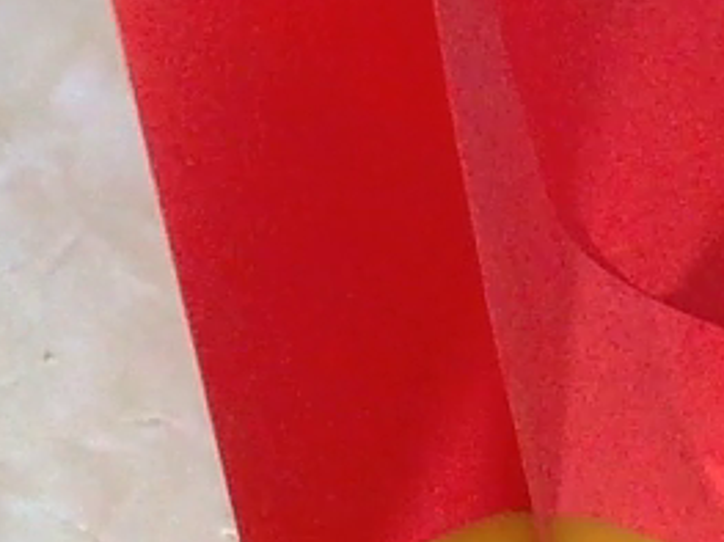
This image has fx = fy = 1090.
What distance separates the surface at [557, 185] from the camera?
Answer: 0.121 meters.
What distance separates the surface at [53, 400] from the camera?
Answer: 0.136 meters.
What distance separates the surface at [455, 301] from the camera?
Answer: 0.123 meters.
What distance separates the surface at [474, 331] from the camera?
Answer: 0.122 meters.
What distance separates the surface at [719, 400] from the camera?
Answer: 0.111 meters.
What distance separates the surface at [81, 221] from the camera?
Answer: 0.141 meters.
